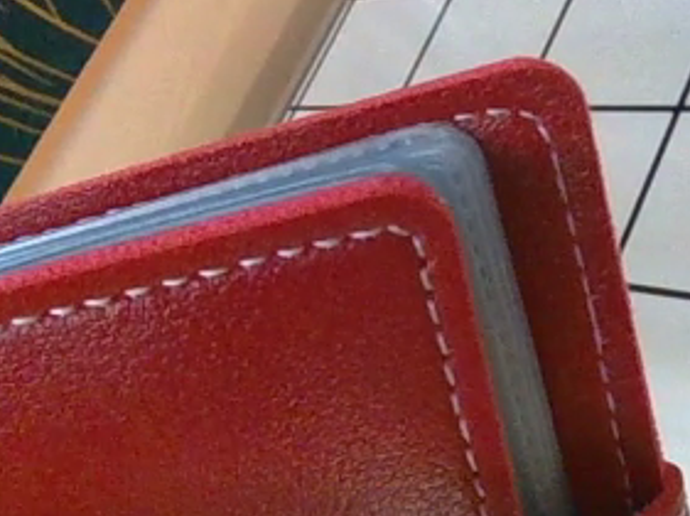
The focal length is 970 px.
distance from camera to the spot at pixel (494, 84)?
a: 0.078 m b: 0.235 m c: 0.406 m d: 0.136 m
a
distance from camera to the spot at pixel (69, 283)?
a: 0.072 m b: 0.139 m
a
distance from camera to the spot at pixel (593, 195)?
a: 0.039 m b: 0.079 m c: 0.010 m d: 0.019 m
b
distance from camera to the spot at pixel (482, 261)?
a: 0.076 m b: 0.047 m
a
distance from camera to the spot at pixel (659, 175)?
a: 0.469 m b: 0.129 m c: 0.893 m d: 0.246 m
a
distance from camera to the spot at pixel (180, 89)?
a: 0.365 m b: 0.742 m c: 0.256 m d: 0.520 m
b
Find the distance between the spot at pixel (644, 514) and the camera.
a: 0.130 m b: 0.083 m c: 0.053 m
b
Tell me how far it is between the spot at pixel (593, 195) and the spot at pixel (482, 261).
0.011 m
